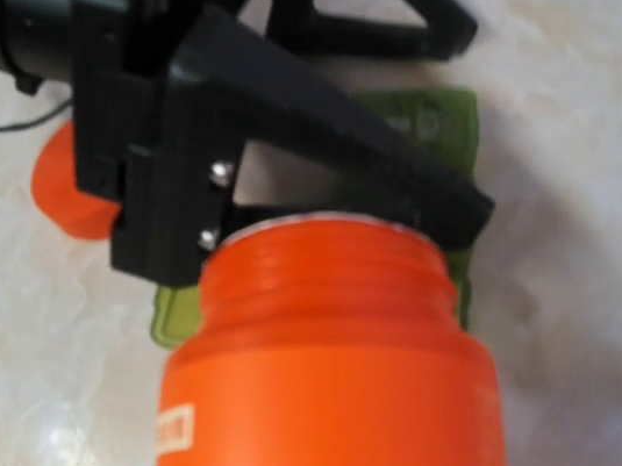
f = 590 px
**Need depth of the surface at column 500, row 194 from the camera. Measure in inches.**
7.1

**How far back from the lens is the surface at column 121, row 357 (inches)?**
7.5

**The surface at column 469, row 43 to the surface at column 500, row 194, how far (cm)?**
6.1

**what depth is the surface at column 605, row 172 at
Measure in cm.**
17.5

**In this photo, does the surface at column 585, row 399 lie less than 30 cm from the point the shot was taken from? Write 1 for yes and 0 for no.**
1

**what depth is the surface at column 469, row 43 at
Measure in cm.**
20.5

